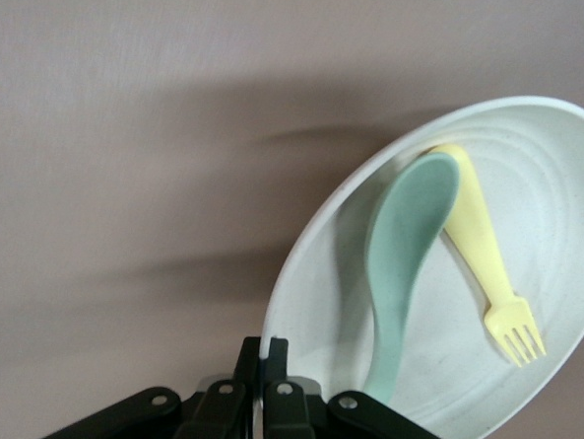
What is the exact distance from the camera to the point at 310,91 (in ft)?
0.641

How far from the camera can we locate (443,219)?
0.190 meters

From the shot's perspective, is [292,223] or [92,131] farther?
[292,223]

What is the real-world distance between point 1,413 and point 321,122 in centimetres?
26.1

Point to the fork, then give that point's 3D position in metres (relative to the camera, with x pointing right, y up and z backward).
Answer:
(483, 256), at (0.105, -0.020, -0.208)

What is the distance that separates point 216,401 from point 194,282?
11.6 centimetres

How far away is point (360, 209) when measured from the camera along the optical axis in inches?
7.49

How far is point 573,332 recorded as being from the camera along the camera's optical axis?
0.739 ft

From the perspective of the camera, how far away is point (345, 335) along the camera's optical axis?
211mm

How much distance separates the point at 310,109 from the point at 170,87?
0.070 m

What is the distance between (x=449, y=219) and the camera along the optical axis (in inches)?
7.81

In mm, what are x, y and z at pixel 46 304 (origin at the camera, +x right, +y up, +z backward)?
(-139, -48, -212)

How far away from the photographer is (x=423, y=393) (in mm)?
236

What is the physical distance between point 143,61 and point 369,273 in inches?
5.85

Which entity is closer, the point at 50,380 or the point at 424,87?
the point at 424,87

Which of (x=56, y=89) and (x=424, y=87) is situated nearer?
(x=56, y=89)

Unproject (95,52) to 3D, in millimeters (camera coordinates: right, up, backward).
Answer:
(-91, 77, -177)

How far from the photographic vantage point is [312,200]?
0.702 ft

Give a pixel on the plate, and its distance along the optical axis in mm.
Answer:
[562,216], 208 mm
